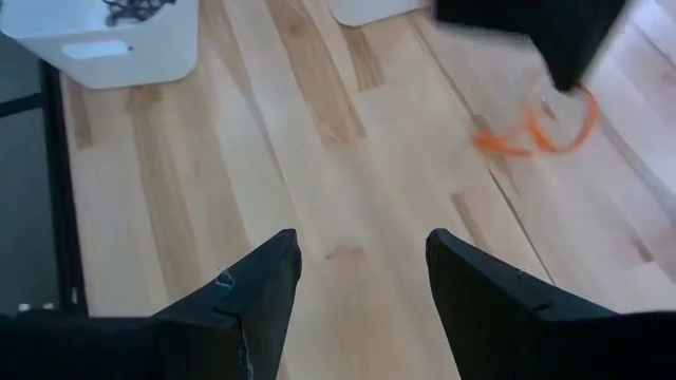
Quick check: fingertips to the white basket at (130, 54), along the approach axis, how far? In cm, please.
23.4
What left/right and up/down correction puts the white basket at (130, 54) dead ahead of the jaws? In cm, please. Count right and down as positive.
[-19.7, -6.2]
